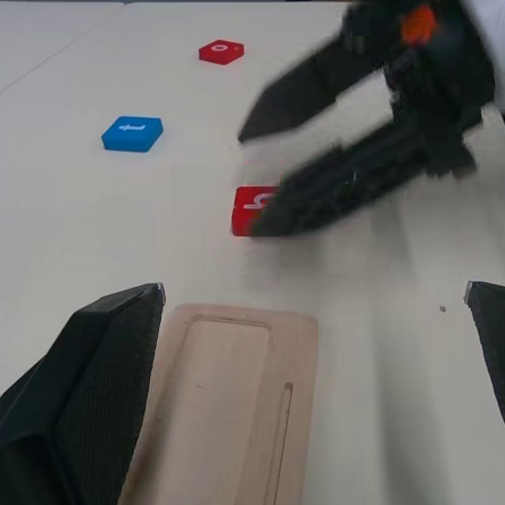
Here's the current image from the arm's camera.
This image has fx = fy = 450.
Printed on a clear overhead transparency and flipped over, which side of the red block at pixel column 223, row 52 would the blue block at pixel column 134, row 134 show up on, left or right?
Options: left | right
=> right
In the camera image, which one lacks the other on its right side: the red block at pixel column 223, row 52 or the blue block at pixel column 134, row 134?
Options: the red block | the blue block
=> the red block
